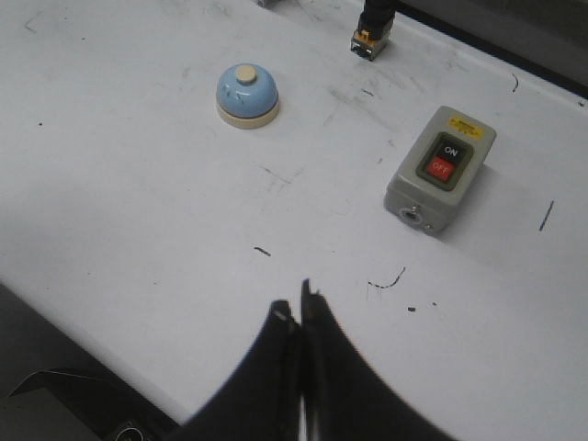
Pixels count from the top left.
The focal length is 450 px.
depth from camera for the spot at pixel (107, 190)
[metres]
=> 0.401 m.
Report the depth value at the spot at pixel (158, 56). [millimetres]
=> 484 mm.
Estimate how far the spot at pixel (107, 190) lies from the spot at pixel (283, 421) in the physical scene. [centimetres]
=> 37.5 cm.
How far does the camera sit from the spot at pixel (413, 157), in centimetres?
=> 37.5 cm.
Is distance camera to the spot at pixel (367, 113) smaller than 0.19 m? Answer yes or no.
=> No.
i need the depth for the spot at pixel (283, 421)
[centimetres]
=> 6.5 cm.
